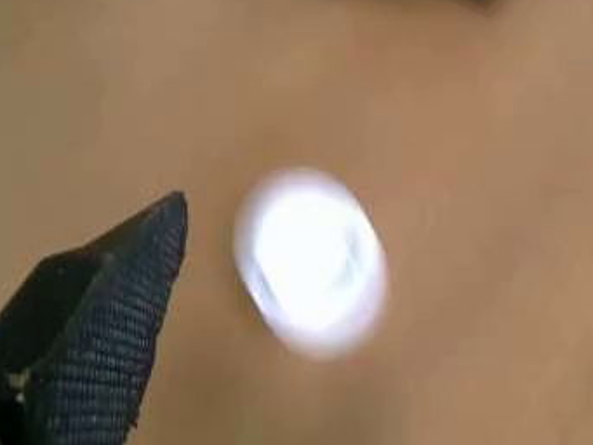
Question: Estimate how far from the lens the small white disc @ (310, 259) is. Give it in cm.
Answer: 38.5 centimeters

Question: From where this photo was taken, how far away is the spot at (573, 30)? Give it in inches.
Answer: 19.8 inches

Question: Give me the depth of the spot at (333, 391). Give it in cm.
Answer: 36.0 centimeters

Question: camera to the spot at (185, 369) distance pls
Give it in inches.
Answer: 14.2 inches

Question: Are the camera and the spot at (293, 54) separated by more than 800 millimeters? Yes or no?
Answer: no

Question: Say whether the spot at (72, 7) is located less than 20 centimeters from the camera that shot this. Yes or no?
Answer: no

